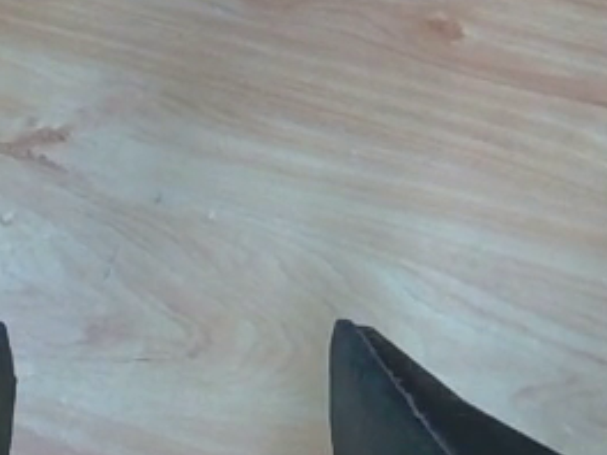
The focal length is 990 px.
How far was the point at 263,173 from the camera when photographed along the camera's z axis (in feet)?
0.844

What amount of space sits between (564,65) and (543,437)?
93mm

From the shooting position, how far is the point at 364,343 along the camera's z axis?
0.447ft

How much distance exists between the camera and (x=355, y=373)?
0.128 meters

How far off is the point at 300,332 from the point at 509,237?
0.057 metres

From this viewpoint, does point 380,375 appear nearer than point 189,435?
Yes

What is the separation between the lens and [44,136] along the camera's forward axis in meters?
0.259

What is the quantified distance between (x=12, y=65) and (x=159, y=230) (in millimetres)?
61

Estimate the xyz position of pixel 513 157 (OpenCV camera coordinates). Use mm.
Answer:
(52, -18, 257)

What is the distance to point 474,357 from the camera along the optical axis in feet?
0.830

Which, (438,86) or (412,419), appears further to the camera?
(438,86)

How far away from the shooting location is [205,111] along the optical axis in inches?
10.19

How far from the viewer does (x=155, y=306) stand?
0.255 meters

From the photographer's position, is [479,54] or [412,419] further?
[479,54]

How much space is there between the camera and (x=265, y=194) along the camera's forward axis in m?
0.257

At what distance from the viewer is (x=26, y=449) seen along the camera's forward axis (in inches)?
9.95

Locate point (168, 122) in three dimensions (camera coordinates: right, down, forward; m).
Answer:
(-0.036, -0.028, 0.259)

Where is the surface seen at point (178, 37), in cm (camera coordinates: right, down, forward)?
(-3.4, -5.0, 26.0)

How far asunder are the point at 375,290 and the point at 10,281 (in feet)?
0.315

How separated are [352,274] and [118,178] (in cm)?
6.6

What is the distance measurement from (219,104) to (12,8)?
0.063m
